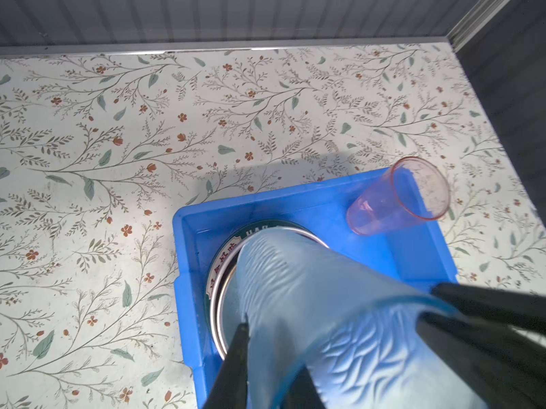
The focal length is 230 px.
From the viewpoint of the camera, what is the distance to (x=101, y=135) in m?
0.38

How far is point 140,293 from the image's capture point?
0.33m

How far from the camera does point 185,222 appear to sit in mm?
292

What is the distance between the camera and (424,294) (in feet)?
0.28

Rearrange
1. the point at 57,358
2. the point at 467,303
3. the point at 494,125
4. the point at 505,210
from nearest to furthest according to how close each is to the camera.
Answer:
1. the point at 467,303
2. the point at 57,358
3. the point at 505,210
4. the point at 494,125

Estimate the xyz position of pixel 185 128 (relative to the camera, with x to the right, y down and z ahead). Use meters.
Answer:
(-0.163, -0.131, 0.419)

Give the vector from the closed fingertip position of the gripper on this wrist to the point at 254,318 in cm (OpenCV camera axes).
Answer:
(-0.3, -0.7, 0.1)

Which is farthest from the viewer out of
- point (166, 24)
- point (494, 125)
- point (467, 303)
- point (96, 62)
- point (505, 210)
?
point (494, 125)

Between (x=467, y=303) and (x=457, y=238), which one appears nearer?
(x=467, y=303)

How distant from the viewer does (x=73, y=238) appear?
333 mm

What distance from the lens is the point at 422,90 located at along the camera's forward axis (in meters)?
0.57

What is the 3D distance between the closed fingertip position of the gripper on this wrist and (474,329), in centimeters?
7.2

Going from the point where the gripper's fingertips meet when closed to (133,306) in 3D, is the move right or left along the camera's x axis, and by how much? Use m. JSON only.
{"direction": "left", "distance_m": 0.199}

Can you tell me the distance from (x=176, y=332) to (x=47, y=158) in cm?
33.2

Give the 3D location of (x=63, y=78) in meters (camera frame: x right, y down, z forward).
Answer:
(-0.377, -0.213, 0.395)

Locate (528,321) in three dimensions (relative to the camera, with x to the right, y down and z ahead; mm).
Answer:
(72, 31, 68)

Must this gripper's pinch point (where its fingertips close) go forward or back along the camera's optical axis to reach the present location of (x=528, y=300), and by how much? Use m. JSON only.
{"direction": "back", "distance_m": 0.023}

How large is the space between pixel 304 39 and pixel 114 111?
451 millimetres

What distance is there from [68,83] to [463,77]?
0.88 m

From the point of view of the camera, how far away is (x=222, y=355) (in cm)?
21.9

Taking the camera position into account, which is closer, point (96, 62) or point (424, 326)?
point (424, 326)

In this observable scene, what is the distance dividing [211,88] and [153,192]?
0.23 meters

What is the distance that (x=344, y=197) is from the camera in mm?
420

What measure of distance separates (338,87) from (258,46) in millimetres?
200

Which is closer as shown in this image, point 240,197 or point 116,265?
point 240,197

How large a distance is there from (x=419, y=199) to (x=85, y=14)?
646 mm

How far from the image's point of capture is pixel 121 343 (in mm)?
311
